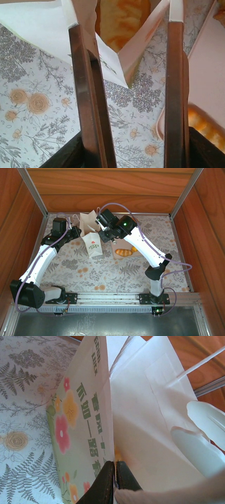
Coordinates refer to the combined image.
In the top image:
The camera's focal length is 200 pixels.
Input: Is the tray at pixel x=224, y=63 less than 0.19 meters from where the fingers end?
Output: no
